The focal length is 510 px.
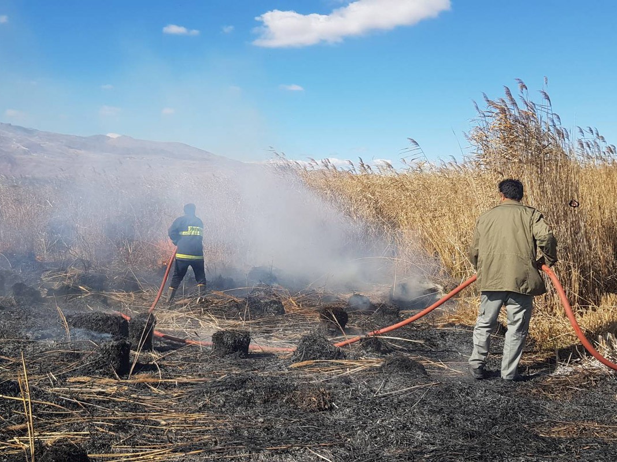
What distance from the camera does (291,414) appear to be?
3.87m

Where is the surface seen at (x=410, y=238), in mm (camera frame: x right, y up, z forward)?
(1932, -149, 9745)

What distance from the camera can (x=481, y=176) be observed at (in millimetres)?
7329

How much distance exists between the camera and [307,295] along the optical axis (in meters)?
8.42

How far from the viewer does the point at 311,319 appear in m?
7.21

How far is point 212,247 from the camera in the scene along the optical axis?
11508 millimetres

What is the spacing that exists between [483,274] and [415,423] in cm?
166

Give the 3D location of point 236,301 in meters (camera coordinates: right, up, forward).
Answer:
(-1.08, -1.06, 7.80)

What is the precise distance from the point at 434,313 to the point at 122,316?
424cm

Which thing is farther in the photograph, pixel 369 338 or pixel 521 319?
pixel 369 338

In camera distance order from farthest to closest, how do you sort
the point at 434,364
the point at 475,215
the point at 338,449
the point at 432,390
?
the point at 475,215 > the point at 434,364 > the point at 432,390 > the point at 338,449

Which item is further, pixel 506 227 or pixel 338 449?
pixel 506 227

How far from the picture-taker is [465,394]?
14.0 ft

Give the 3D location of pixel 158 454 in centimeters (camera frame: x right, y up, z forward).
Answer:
(-95, -141, 326)

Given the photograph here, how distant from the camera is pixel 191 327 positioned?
6.92 meters

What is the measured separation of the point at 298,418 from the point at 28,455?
5.74 ft

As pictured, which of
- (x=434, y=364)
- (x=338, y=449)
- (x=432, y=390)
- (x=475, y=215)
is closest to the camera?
(x=338, y=449)

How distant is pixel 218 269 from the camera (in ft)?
35.7

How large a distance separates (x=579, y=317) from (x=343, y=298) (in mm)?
3621

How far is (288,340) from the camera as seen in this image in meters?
6.30

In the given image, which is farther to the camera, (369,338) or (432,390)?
(369,338)

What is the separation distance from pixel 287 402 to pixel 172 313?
149 inches

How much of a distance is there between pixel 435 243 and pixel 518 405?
4909mm
